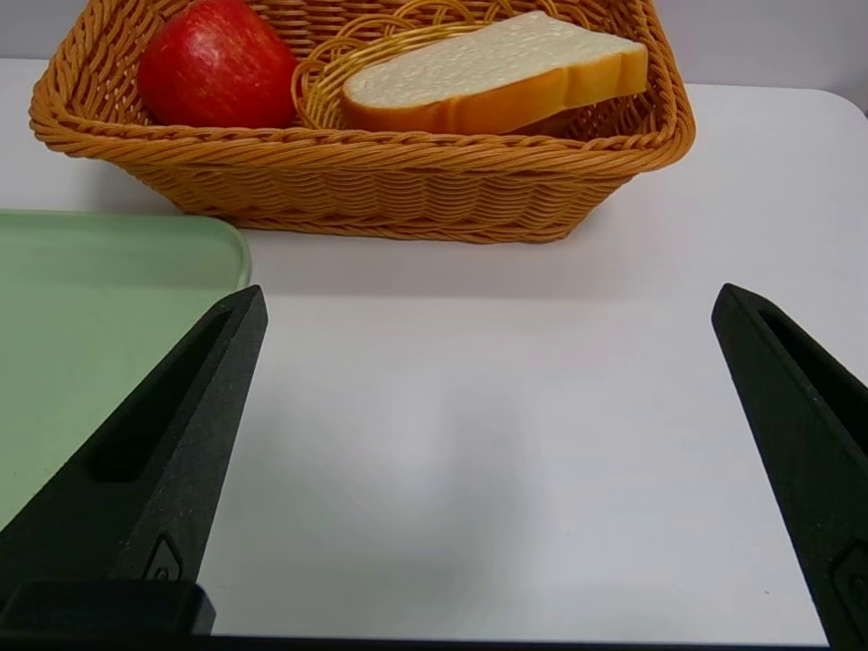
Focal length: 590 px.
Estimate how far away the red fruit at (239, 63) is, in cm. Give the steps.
Actual size ≈ 7.4 cm
Edge pixels: (140, 62), (295, 65)
Apparent size = √((295 - 140)² + (65 - 62)²) = 155 px
Distance from the camera = focal length × actual size / apparent size = 590 × 7.4 / 155 = 28.2 cm
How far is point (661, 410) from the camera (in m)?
0.281
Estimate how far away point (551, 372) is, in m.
0.291
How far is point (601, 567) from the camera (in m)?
0.235
